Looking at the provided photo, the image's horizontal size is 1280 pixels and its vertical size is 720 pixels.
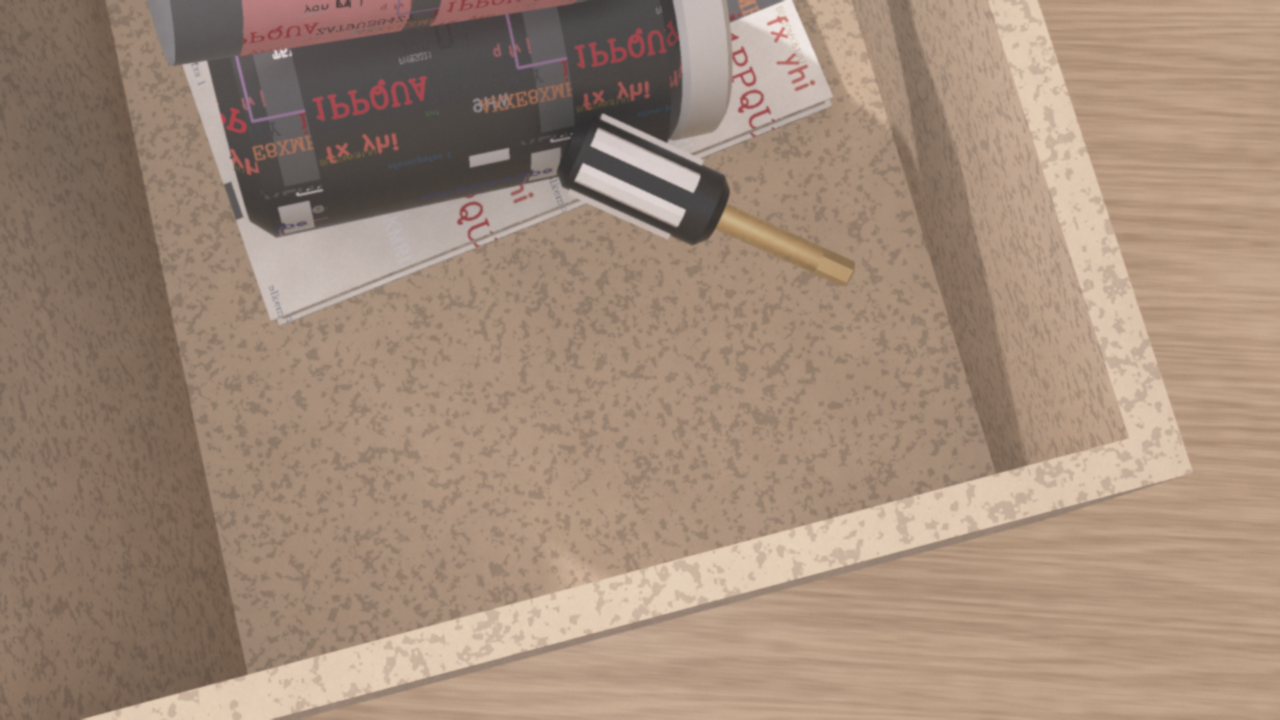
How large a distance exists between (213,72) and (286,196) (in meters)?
0.037

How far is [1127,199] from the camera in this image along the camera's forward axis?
1.575 feet

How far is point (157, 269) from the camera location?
49.6 centimetres

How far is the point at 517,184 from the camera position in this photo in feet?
1.443

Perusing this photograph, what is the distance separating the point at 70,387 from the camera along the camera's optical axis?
0.403 meters

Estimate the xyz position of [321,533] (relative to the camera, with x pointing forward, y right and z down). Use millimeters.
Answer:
(482, -101, 55)

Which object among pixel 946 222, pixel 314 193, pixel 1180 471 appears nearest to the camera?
pixel 1180 471

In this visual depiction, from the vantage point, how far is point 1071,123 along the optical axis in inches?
12.30

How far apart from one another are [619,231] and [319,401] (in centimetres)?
11.1

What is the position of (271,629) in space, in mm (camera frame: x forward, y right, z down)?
(478, -116, 85)

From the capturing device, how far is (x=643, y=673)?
469 mm

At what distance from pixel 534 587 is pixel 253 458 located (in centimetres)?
10.0

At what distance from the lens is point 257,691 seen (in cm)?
30.8

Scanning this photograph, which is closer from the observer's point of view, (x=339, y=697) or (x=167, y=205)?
(x=339, y=697)

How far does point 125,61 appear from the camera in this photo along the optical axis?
51.3 cm

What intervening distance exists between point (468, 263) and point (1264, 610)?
0.876ft

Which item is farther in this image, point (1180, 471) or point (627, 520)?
point (627, 520)

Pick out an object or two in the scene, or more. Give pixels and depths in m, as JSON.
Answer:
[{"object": "screwdriver", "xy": [675, 195], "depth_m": 0.405}]
